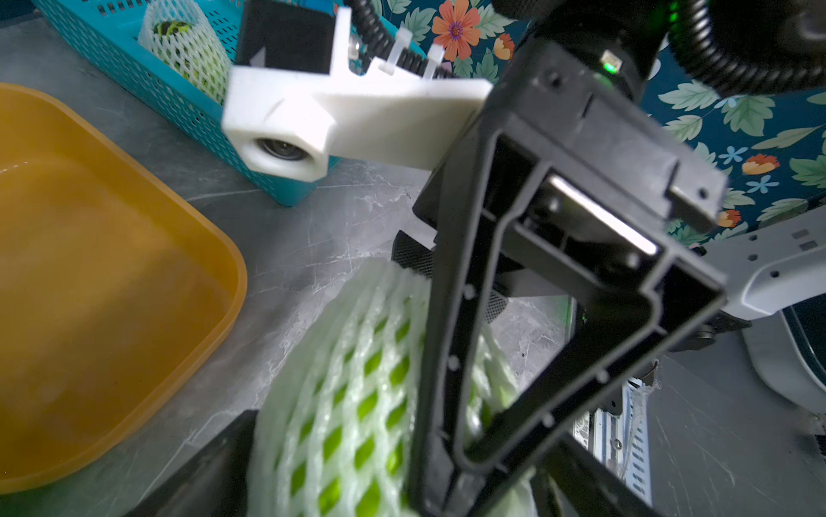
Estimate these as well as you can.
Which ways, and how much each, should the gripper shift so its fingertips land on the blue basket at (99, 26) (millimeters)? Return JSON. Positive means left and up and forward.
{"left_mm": 217, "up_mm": 136, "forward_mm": 196}
